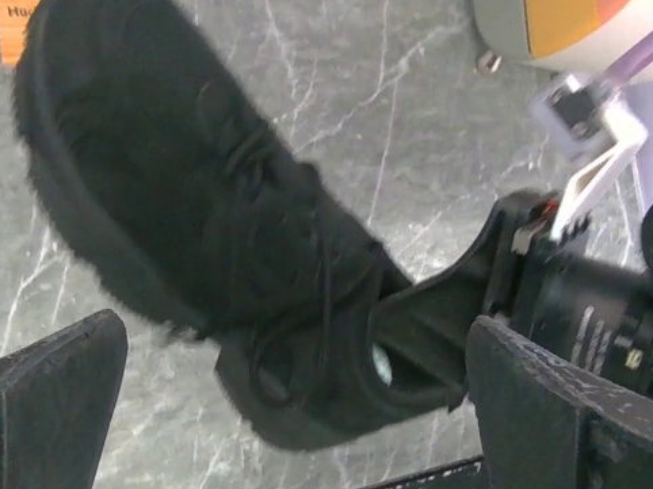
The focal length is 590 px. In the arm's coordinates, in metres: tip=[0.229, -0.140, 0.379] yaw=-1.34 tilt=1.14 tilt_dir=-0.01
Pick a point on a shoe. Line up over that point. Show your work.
Shoe: pixel (245, 233)
Going straight down, the gripper lands at: (102, 347)
Error right in the image ≈ 0.029 m
Error up in the image ≈ 0.050 m
Image right, in the arm's axes = (cos(yaw), sin(yaw)) = (cos(-1.34), sin(-1.34)) = (0.229, -0.973)
Image up, in the arm's axes = (-sin(yaw), cos(yaw)) = (0.973, 0.229)
Move = error right × image right + error up × image up = 0.029 × (0.229, -0.973) + 0.050 × (0.973, 0.229) = (0.055, -0.017) m
Goal = tip + move = (0.229, -0.140) + (0.055, -0.017) = (0.284, -0.157) m
Length of the move = √(0.055² + (-0.017)²) = 0.058 m
Already lined up (within 0.02 m)? 0.058 ≥ 0.02, so no
